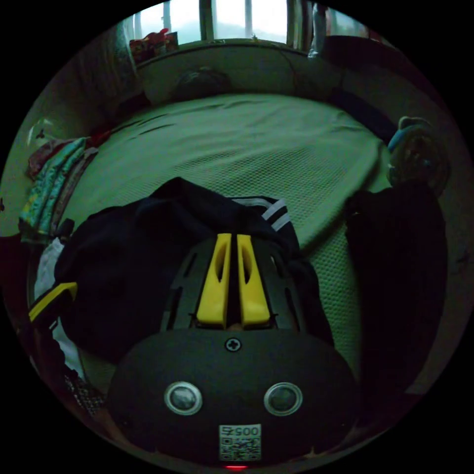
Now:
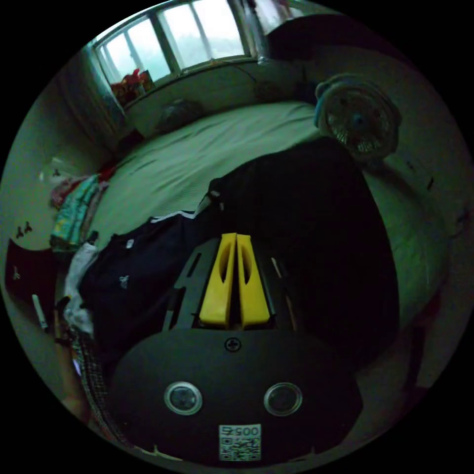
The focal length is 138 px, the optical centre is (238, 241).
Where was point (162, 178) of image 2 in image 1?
[188, 149]
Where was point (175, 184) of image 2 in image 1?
[217, 162]
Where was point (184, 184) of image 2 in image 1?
[236, 166]
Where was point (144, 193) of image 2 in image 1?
[155, 166]
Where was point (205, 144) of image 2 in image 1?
[249, 121]
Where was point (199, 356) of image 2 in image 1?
on the gripper
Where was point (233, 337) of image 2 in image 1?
on the gripper
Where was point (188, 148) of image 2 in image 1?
[223, 119]
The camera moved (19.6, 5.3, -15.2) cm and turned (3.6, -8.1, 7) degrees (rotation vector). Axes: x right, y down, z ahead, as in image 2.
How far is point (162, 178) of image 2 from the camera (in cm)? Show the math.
Match in image 1: (188, 149)
Lens distortion: too large to triangulate
Estimated depth ≈ 47.7 cm
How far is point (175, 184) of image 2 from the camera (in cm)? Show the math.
Match in image 1: (217, 162)
Lens distortion: too large to triangulate
Estimated depth ≈ 43.2 cm
